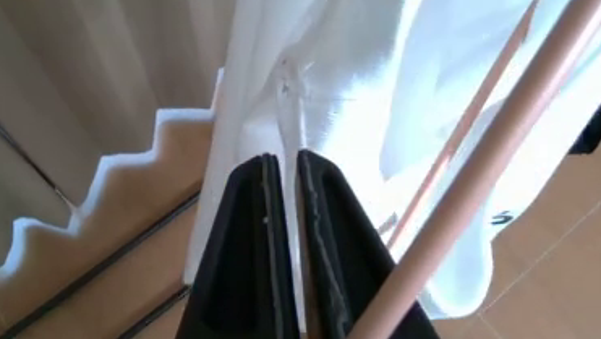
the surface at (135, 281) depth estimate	115.2 centimetres
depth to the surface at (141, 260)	117.4 centimetres
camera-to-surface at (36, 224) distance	119.6 centimetres
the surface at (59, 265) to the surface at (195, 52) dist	57.4 centimetres
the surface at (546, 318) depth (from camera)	118.1 centimetres
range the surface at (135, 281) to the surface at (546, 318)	90.5 centimetres
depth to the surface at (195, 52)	113.0 centimetres
